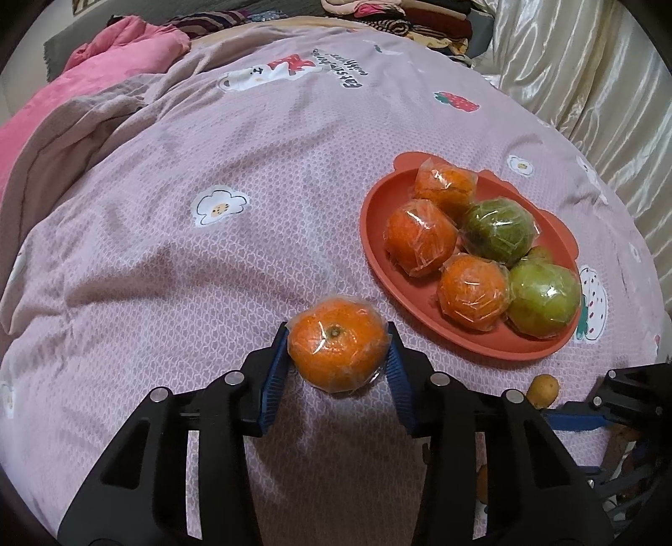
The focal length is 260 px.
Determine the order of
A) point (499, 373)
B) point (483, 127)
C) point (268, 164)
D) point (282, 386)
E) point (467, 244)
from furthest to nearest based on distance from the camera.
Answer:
1. point (483, 127)
2. point (268, 164)
3. point (467, 244)
4. point (499, 373)
5. point (282, 386)

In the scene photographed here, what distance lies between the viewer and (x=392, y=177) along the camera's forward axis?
15.7 centimetres

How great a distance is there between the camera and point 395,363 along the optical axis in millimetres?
92

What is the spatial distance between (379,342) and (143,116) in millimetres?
343

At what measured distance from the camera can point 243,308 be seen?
0.391 feet

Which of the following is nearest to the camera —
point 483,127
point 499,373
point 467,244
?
point 499,373

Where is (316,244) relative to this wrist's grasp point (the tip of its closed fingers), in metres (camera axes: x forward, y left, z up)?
(0.008, 0.010, 0.048)

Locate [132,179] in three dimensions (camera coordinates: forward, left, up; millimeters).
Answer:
(145, 157, 69)

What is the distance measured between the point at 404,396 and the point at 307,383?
1.78 inches

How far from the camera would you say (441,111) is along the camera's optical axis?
0.787ft

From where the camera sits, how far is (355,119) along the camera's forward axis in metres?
0.20

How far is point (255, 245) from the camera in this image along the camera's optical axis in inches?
4.92

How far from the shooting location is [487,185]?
16.4 cm

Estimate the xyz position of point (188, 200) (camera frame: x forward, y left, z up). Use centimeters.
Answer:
(13.8, 9.1, 4.2)

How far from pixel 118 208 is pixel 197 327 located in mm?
107

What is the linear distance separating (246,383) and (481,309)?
10.5cm

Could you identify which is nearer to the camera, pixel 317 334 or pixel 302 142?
pixel 317 334

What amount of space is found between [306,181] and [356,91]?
0.18m

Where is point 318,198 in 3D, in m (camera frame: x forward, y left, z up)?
(0.156, 0.011, 0.043)

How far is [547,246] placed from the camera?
0.14 meters

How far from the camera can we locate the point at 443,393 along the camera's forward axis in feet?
0.23

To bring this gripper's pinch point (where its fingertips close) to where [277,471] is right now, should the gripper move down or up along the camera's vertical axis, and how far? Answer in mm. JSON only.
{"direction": "down", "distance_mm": 50}

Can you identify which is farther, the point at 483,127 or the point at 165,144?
the point at 483,127

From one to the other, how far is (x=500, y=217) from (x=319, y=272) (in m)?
0.11

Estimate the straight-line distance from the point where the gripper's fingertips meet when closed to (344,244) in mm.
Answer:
49

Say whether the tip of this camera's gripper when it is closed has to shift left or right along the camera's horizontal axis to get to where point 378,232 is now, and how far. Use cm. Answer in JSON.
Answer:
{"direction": "right", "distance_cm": 2.4}

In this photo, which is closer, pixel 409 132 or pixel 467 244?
pixel 467 244
